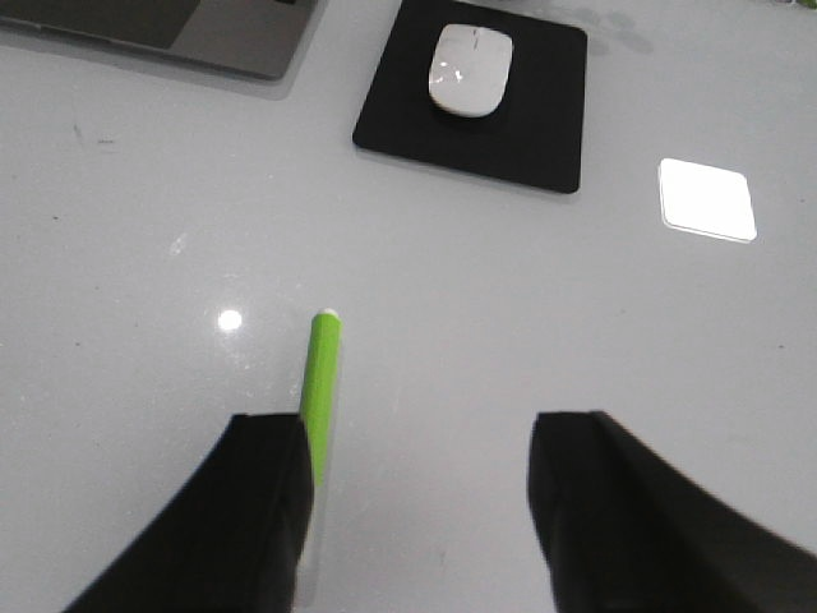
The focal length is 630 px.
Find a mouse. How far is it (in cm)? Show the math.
Pixel: (469, 69)
Endpoints: (431, 61), (507, 80)
Size in the image = √((507 - 431)² + (80 - 61)²) = 78 px
Physical size ≈ 5.8 cm
Depth = focal length × physical size / size in the image = 630 × 5.8 / 78 = 46.8 cm
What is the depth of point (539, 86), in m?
0.504
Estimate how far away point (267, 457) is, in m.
0.095
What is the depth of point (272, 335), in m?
0.351
